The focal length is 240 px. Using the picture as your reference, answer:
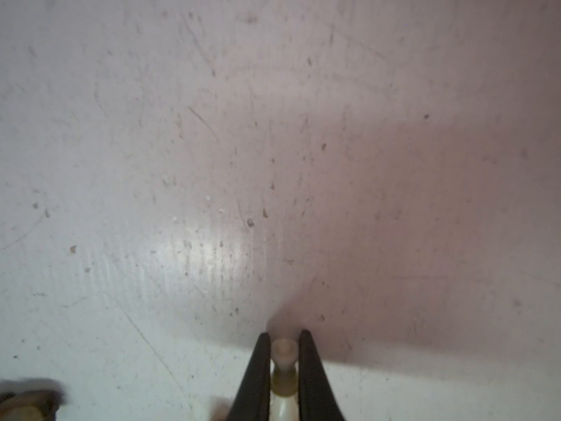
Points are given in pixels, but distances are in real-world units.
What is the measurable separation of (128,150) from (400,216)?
95mm

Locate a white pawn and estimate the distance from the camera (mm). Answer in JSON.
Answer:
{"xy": [283, 359], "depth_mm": 91}

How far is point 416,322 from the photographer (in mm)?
91

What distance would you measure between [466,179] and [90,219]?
0.133 metres

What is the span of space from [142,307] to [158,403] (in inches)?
2.12

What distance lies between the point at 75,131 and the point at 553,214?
16.0 centimetres

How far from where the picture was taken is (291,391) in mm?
86

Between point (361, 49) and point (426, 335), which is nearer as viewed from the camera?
point (361, 49)

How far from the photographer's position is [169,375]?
0.112m

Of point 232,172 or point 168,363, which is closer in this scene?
point 232,172

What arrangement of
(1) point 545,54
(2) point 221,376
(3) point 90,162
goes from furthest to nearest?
(2) point 221,376 > (3) point 90,162 > (1) point 545,54

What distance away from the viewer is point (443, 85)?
0.067 metres

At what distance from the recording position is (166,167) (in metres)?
0.082

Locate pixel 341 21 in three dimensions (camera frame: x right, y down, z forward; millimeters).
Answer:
(17, -50, 66)

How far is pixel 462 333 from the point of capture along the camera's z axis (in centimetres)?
9.0

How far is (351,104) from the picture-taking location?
0.234 ft

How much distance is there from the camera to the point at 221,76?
0.073 metres

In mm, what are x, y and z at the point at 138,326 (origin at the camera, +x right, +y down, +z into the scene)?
(-62, 48, 105)
